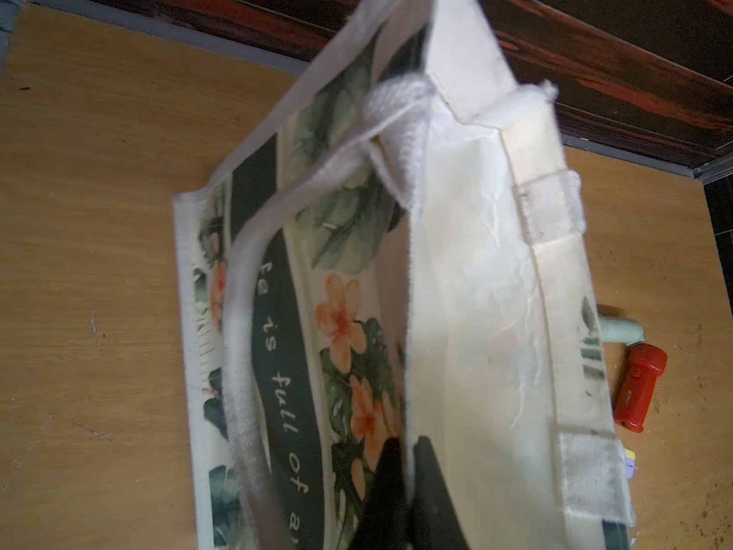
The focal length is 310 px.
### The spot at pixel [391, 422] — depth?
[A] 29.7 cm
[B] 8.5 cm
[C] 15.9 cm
[B]

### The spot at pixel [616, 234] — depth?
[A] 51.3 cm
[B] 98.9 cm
[A]

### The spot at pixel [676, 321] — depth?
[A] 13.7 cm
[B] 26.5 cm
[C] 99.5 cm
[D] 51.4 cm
[D]

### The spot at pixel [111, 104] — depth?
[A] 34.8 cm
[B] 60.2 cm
[A]

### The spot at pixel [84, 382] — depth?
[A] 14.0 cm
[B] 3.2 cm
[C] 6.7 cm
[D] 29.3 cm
[D]

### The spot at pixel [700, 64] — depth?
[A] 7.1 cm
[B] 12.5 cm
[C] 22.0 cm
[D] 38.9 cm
[D]

